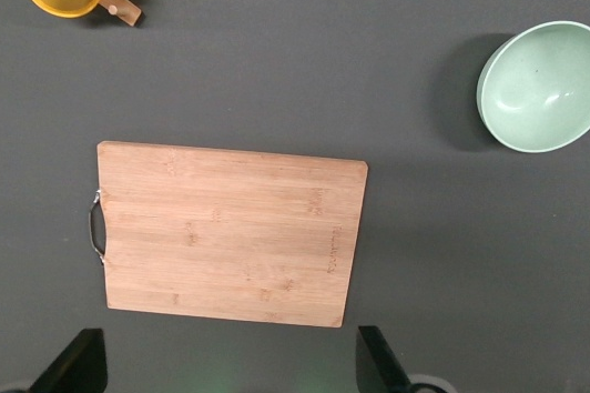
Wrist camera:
How wide does the cutting board measure?
=> 32.6cm, roughly.
